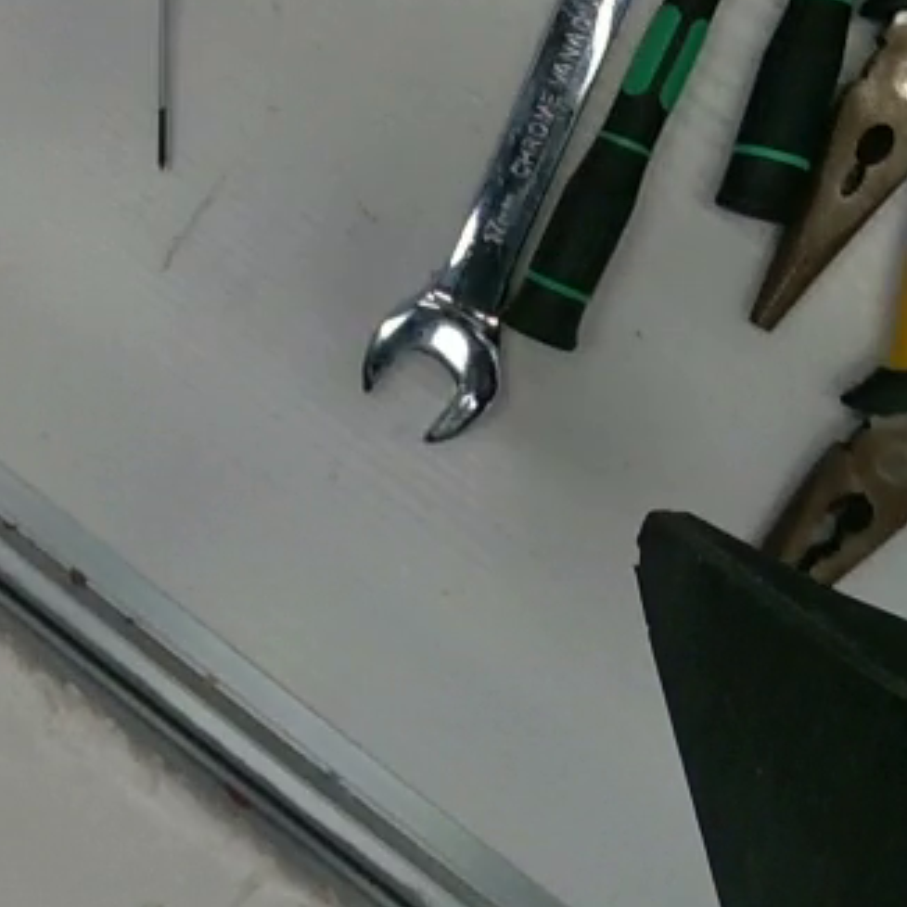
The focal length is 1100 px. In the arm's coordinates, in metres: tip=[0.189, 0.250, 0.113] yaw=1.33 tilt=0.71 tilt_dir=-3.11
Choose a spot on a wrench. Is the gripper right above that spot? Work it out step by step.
Wrench: pixel (571, 70)
Spot straight below the gripper: (426, 380)
Error right in the image ≈ 0.034 m
Error up in the image ≈ 0.073 m
Image right, in the arm's axes = (cos(yaw), sin(yaw)) = (cos(1.33), sin(1.33)) = (0.238, 0.971)
Image up, in the arm's axes = (-sin(yaw), cos(yaw)) = (-0.971, 0.238)
Move = error right * image right + error up * image up = 0.034 * (0.238, 0.971) + 0.073 * (-0.971, 0.238) = (-0.063, 0.050) m
Target = tip + move = (0.189, 0.250) + (-0.063, 0.050) = (0.126, 0.300) m
Length of the move = sqrt((-0.063)^2 + 0.050^2) = 0.080 m
Lined up (within 0.02 m)? 0.080 >= 0.02, so no
